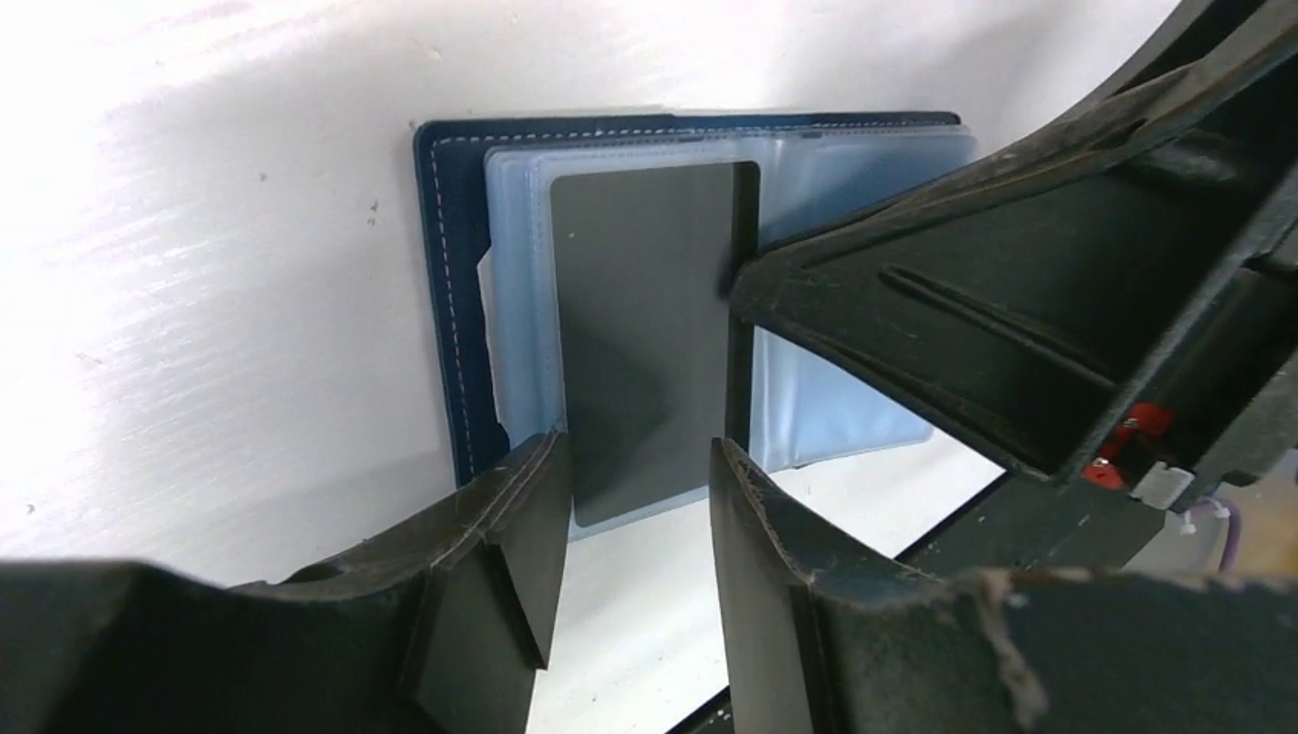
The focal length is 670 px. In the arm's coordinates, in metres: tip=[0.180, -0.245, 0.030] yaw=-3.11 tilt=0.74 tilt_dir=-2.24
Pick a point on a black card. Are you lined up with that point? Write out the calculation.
Black card: pixel (651, 225)
Spot straight below the gripper: (605, 422)
Error right in the picture: about 0.011 m
Error up in the picture: about 0.047 m
Picture right, in the arm's axes = (cos(yaw), sin(yaw)) = (cos(-3.11), sin(-3.11)) = (-1.000, -0.032)
Picture up, in the arm's axes = (-sin(yaw), cos(yaw)) = (0.032, -1.000)
Move = error right * picture right + error up * picture up = 0.011 * (-1.000, -0.032) + 0.047 * (0.032, -1.000) = (-0.009, -0.047) m
Target = tip + move = (0.180, -0.245) + (-0.009, -0.047) = (0.171, -0.292) m
Length of the move = sqrt((-0.009)^2 + (-0.047)^2) = 0.048 m
Lined up (within 0.02 m)? 0.048 >= 0.02, so no
